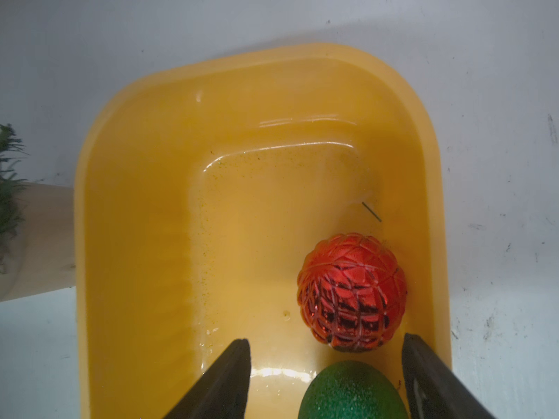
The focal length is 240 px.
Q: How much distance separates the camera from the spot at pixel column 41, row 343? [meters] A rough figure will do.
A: 0.21 meters
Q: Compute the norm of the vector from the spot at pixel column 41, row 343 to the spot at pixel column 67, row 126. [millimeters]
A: 169 millimeters
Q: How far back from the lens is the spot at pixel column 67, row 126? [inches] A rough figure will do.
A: 9 inches
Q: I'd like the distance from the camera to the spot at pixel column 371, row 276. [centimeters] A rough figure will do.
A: 10 centimeters
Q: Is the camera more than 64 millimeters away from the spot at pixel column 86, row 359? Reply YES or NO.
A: YES
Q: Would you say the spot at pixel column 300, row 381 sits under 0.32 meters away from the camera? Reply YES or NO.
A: YES
